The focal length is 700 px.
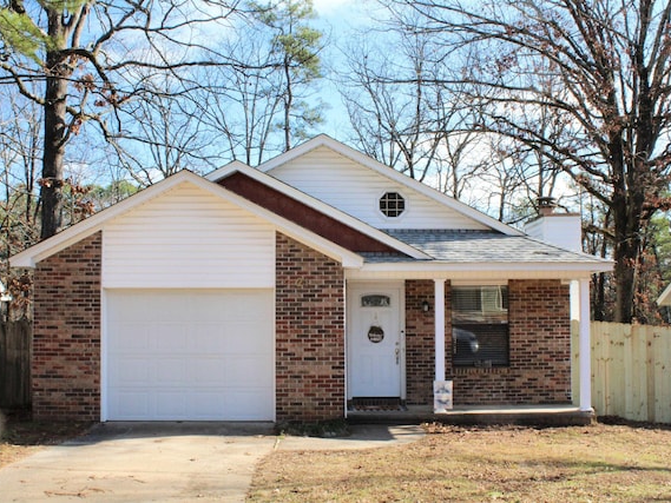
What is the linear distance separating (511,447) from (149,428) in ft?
17.8

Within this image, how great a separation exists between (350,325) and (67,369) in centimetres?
491

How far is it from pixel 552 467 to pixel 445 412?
3.34 meters

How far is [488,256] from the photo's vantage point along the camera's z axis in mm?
12113

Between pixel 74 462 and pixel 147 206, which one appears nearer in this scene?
pixel 74 462

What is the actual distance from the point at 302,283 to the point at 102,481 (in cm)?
448

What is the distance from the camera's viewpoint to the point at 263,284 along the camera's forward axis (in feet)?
36.9

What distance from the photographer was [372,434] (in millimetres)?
10777

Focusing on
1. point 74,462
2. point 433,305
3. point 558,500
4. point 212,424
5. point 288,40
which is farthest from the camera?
point 288,40

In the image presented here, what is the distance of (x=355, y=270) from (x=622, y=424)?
535 centimetres

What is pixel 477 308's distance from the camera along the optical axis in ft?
43.3

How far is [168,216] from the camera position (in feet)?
36.7

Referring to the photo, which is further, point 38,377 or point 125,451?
point 38,377

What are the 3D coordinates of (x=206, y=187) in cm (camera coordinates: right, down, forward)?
(-201, -100, 1105)

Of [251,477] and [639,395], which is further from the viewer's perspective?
[639,395]

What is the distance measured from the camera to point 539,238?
15.3m

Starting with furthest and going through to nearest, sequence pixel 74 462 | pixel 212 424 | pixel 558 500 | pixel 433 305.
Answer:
pixel 433 305
pixel 212 424
pixel 74 462
pixel 558 500

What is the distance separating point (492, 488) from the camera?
7.35m

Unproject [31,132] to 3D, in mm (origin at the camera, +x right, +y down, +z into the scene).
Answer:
(-9887, -3871, 22966)

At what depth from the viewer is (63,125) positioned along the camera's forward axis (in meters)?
15.3

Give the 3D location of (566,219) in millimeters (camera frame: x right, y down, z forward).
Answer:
(4995, -688, 15181)

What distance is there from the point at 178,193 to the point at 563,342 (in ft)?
24.5

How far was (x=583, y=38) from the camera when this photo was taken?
18093 millimetres
